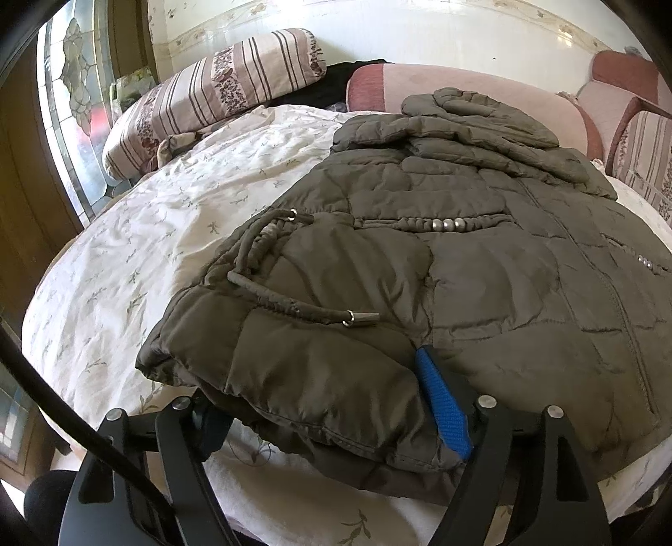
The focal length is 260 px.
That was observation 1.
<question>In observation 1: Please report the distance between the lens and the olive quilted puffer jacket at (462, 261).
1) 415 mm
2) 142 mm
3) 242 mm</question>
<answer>2)</answer>
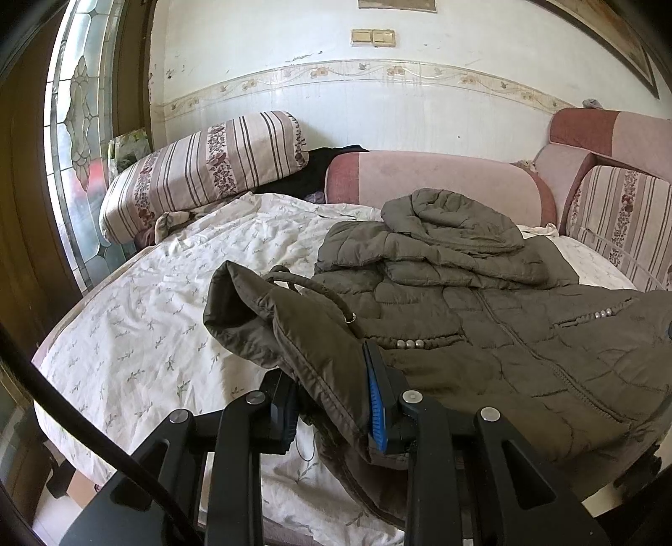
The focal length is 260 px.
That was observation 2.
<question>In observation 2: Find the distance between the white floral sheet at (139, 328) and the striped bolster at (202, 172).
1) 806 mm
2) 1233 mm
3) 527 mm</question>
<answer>3)</answer>
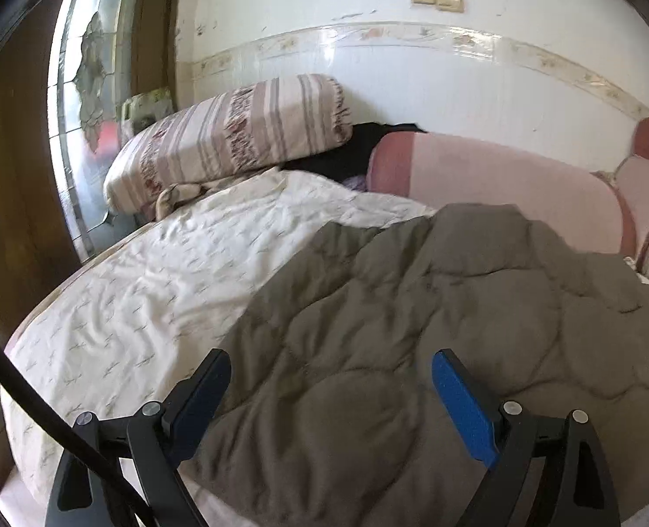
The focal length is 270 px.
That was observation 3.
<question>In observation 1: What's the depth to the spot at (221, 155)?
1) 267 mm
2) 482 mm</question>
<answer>2)</answer>
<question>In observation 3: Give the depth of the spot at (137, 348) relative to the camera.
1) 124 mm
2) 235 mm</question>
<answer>2)</answer>
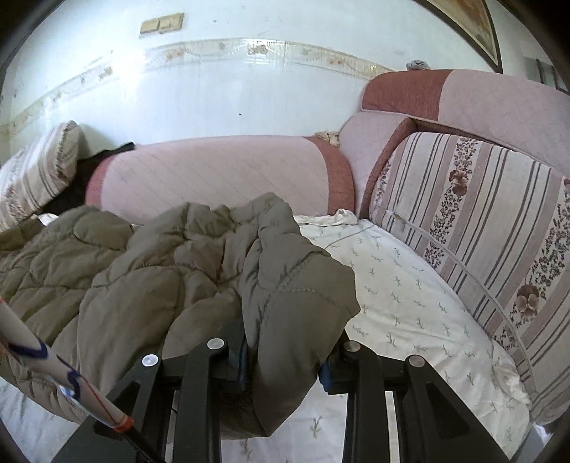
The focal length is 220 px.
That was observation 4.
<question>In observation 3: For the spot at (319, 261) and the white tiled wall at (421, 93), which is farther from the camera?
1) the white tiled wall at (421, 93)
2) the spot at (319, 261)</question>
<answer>1)</answer>
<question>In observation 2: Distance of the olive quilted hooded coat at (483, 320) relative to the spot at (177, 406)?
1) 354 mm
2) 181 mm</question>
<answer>1)</answer>
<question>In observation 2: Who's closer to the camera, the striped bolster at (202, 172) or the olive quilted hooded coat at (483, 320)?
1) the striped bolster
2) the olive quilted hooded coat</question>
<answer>2)</answer>
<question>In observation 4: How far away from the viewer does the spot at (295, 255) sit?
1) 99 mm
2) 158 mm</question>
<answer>1)</answer>
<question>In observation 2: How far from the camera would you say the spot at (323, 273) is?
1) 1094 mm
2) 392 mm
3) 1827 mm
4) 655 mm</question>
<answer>2)</answer>
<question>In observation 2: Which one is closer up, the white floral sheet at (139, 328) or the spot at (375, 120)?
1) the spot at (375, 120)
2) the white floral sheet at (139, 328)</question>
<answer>2)</answer>
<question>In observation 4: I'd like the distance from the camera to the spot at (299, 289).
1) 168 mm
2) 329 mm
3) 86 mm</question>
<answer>3)</answer>
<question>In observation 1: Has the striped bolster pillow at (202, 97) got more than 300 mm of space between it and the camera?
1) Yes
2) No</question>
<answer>1)</answer>
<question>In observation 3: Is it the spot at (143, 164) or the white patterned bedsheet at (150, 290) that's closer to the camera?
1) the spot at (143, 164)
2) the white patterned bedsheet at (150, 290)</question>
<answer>2)</answer>
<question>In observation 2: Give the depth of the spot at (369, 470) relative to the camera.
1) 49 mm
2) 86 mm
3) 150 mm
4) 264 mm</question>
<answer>2)</answer>
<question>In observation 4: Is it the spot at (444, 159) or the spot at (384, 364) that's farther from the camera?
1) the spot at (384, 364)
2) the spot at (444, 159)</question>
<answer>2)</answer>
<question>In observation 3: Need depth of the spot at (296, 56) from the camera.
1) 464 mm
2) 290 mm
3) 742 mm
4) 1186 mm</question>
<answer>3)</answer>
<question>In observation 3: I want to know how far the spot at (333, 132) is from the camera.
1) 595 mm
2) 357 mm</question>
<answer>1)</answer>
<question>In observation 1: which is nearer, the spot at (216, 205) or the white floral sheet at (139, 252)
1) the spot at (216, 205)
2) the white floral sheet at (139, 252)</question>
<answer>2)</answer>
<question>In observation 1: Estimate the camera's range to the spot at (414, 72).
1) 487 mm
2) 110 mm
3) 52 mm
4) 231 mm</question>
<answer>1)</answer>
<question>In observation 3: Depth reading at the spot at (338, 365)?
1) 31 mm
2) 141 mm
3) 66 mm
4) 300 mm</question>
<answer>2)</answer>
